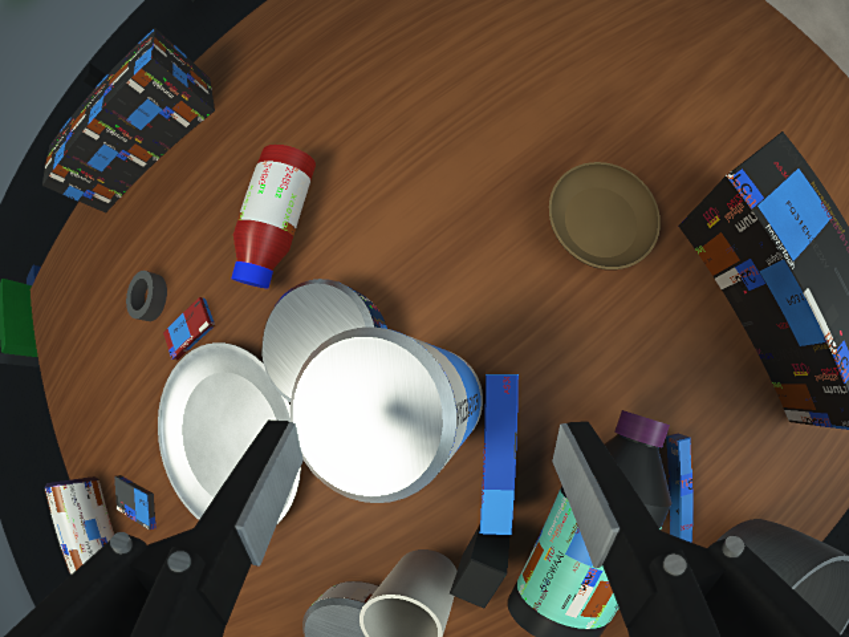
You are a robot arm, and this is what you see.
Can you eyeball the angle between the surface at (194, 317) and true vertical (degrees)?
90
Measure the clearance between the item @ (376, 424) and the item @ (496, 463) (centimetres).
0.4
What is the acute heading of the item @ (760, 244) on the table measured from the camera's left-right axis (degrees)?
59
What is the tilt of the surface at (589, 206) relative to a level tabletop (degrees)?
0
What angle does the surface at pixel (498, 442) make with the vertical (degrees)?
90
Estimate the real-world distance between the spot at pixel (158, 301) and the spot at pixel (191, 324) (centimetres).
5.9
